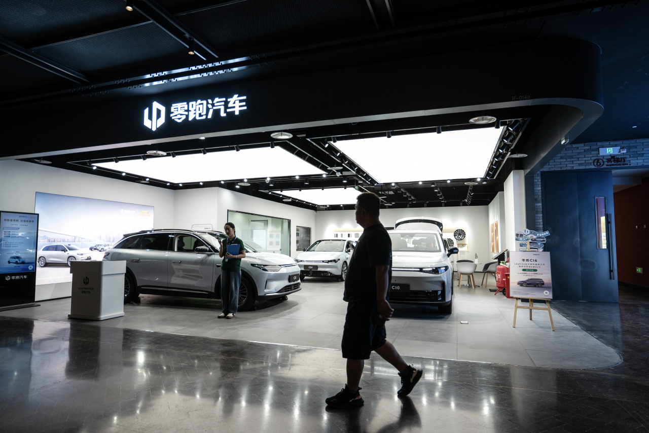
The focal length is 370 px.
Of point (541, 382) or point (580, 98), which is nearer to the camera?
point (541, 382)

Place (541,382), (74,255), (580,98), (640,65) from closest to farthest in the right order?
(541,382) < (580,98) < (640,65) < (74,255)

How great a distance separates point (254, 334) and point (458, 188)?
1202 cm

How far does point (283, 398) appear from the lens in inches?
118

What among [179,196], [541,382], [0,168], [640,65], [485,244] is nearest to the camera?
[541,382]

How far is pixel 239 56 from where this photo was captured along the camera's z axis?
4.60 metres

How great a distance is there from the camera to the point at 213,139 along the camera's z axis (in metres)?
7.08

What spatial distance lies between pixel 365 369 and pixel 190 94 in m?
4.72

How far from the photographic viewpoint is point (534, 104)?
4.24 metres

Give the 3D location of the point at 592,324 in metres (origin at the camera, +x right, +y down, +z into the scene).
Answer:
(4.31, 1.74, 5.87)

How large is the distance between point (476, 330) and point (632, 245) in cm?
905

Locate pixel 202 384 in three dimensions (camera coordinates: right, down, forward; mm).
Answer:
(-1102, 1513, 3285)

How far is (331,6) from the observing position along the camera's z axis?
3.79 meters

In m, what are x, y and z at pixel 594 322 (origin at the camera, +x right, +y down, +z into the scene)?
(4.48, 1.76, 6.06)

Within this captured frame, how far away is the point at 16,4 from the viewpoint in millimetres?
3809

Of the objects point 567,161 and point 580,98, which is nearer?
point 580,98

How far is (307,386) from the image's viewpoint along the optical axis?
3.25 metres

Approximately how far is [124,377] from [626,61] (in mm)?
6898

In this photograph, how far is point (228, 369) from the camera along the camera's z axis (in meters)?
3.69

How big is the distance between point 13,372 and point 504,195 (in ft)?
36.5

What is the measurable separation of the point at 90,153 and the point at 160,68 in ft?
14.7

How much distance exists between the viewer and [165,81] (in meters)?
5.23
